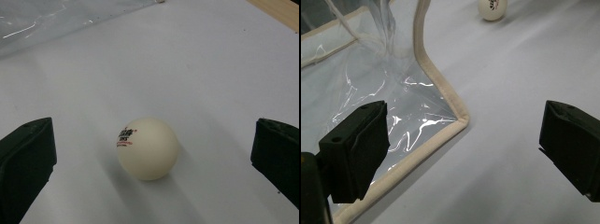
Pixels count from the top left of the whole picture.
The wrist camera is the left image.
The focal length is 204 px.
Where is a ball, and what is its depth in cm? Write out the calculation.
Position in the image: (147, 148)
Edges: (126, 127), (169, 171)
Apparent size = √((169 - 126)² + (171 - 127)²) = 62 px
Physical size ≈ 3.7 cm
Distance = focal length × physical size / apparent size = 204 × 3.7 / 62 = 12.2 cm
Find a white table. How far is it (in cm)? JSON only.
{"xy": [219, 70], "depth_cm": 19.4}
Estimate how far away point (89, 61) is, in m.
0.194
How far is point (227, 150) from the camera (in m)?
0.151
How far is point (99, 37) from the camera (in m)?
0.214
